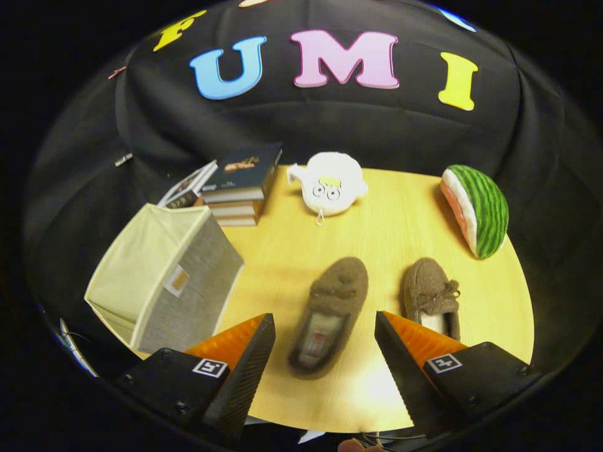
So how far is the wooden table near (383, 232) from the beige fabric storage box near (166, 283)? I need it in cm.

42.5 centimetres

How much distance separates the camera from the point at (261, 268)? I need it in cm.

40.8 centimetres

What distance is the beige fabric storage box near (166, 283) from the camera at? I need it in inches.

8.3 inches

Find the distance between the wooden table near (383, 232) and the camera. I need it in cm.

43.5 centimetres

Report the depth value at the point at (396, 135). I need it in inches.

25.5 inches

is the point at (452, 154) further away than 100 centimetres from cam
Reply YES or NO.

NO

